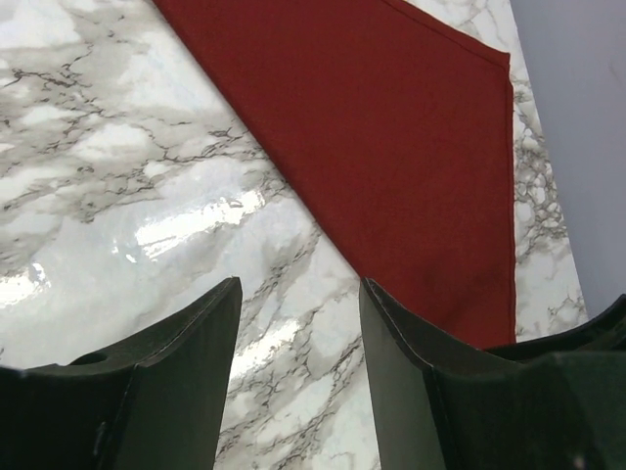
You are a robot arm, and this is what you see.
the dark red napkin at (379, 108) separation from fingertips ... 251mm
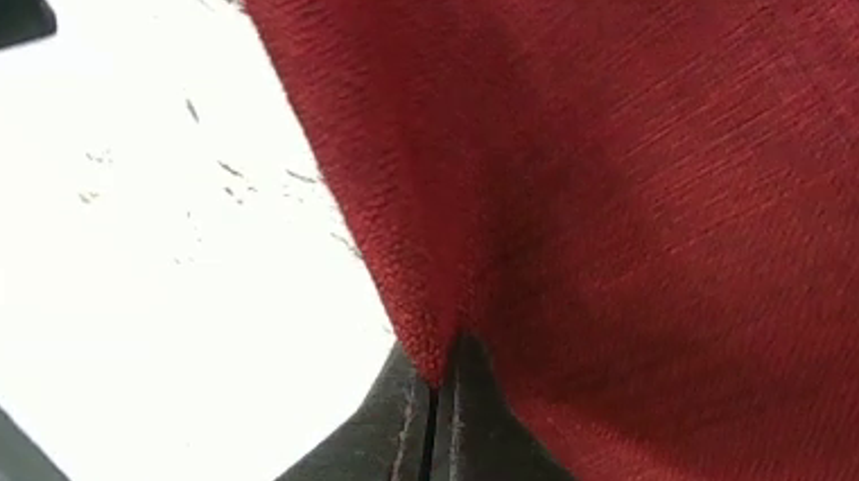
the cloth at (733, 41) separation from fingertips ... 72mm
